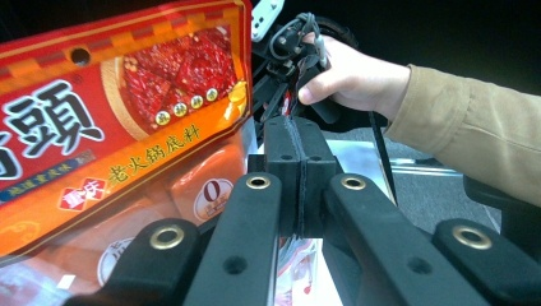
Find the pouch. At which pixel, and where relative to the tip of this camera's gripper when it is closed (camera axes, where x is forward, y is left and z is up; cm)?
(115, 120), offset (3.8, 8.6, 1.3)

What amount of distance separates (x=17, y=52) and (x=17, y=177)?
56 millimetres

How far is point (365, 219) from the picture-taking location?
0.211 ft

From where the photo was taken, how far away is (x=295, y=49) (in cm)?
27.2

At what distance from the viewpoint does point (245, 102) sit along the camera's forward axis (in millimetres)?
199

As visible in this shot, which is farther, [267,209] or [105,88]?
[105,88]

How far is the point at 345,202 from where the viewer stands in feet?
0.233

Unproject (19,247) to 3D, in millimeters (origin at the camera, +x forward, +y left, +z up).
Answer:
(132, 120, -45)

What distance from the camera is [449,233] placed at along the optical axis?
0.061 m

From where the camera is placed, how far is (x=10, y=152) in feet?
0.395

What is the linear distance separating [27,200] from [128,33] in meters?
0.093

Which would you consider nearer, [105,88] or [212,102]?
[105,88]

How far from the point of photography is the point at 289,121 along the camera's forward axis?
0.446 feet

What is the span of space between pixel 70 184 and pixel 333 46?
25.7 cm

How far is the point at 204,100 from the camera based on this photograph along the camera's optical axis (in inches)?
6.97

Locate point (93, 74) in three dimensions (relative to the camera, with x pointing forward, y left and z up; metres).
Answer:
(0.131, 0.084, 0.038)

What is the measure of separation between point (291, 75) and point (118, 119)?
7.36 inches

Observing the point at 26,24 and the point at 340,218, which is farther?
the point at 26,24
